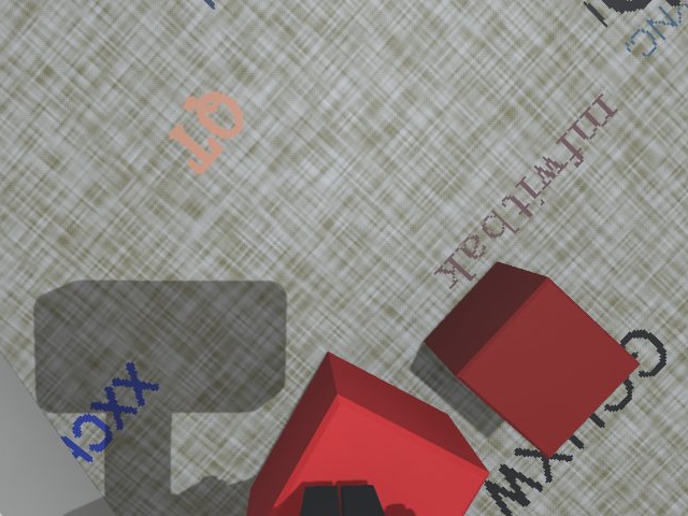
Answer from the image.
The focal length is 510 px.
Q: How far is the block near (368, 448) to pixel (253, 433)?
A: My estimate is 5.0 cm.
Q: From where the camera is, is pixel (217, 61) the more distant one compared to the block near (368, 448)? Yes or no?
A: yes
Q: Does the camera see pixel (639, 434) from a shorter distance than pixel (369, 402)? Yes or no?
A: no
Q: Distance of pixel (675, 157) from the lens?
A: Maybe 15.9 cm.
